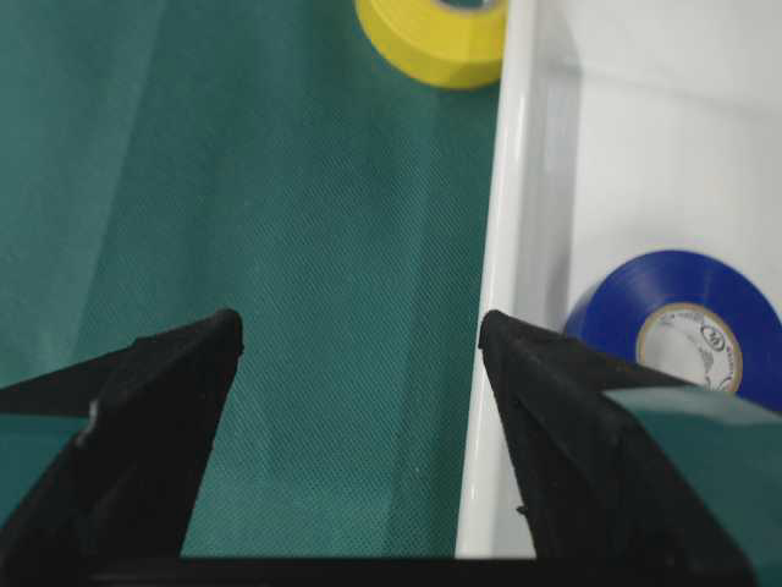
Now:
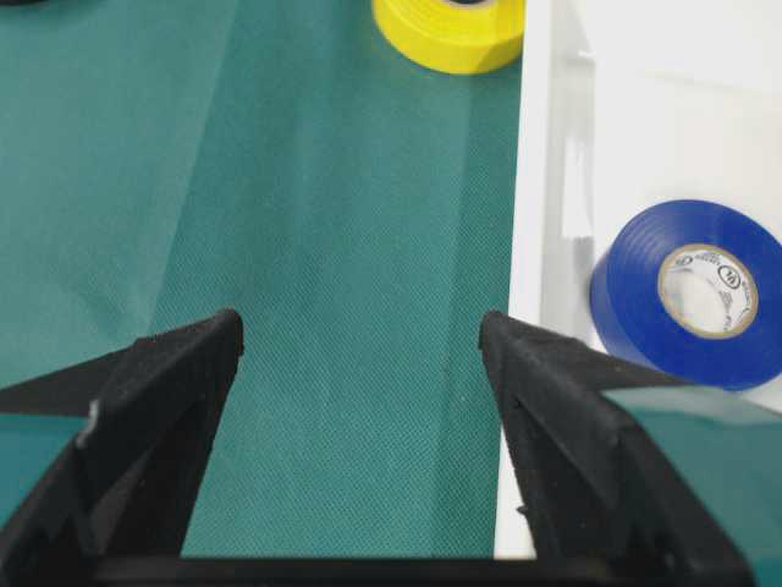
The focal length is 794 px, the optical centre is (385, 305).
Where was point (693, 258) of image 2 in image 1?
[676, 316]
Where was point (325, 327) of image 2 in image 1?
[266, 384]
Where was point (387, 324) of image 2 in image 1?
[336, 381]
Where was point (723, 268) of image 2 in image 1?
[707, 328]
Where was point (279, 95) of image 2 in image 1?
[219, 100]
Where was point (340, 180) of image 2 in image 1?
[287, 207]
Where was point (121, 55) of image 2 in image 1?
[31, 44]
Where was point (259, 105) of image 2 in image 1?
[195, 112]
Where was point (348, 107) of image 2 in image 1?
[299, 116]
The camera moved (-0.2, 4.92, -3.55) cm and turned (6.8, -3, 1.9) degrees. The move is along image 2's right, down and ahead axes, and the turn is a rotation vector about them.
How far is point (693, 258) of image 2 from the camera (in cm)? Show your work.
Match in image 1: (676, 316)
Lens distortion: small
Corrected for the turn = (676, 316) rotated by (-6.8, 3, -1.9) degrees = (729, 401)
Shift in y = 401 − 258 = 143 px
Pixels from centre = 401 − 305 = 96 px
Depth = (focal length × move down − pixels from centre × move ahead) / shift = (794 × 4.92 − 96 × (-3.55)) / 143 = (3906.48 − (-340.8)) / 143 = 4247.28 / 143 = 29.7 cm
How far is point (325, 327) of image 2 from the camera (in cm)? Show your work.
Match in image 1: (266, 384)
Lens distortion: small
Corrected for the turn = (266, 384) rotated by (-6.8, 3, -1.9) degrees = (311, 483)
Shift in y = 483 − 327 = 156 px
Pixels from centre = 483 − 305 = 178 px
Depth = (focal length × move down − pixels from centre × move ahead) / shift = (794 × 4.92 − 178 × (-3.55)) / 156 = (3906.48 − (-631.9)) / 156 = 4538.38 / 156 = 29.1 cm
